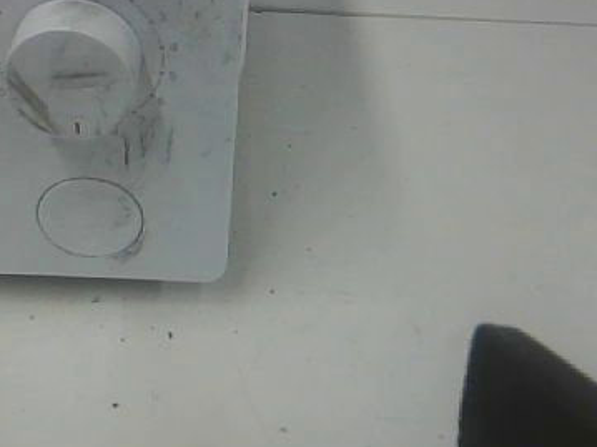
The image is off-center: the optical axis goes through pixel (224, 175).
Input: Using camera axes x right, y down, z forward, what displacement in cm would take the gripper's fingertips to the button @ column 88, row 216?
Output: [-4.6, -1.6, 16.1]
Input: Give the coordinates of the timer knob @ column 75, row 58 relative to where the fingertips meet when the gripper is closed, in cm, camera axes x right, y down, z forward.
Output: [-4.1, -6.2, 10.6]
